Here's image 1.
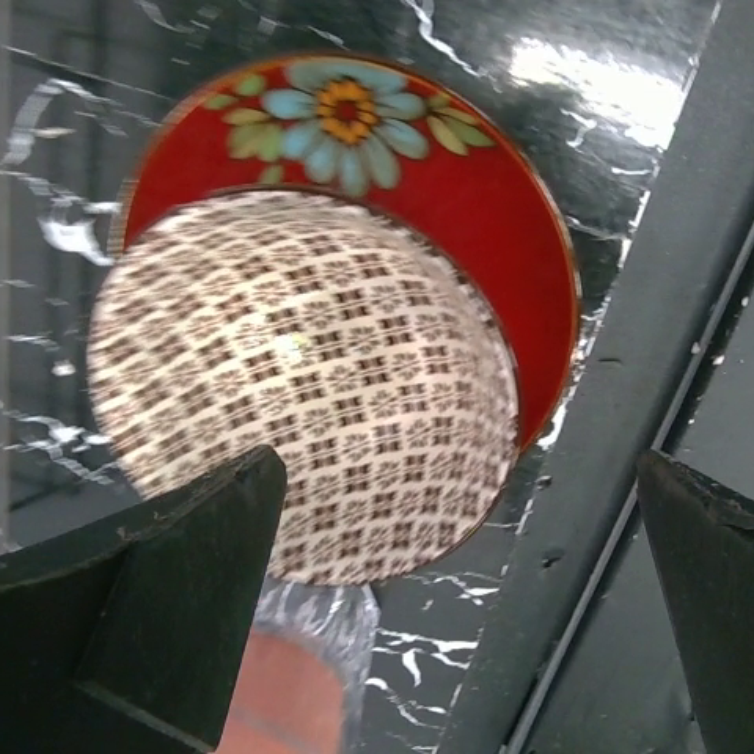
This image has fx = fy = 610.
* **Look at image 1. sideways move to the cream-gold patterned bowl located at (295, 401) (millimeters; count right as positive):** -43
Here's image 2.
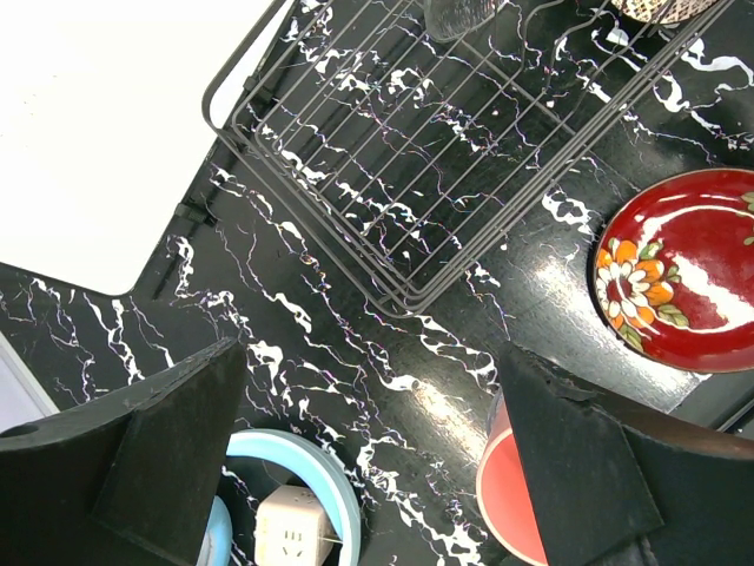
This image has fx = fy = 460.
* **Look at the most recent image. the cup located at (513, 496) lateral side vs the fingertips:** right
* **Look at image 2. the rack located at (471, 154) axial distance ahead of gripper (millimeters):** 291
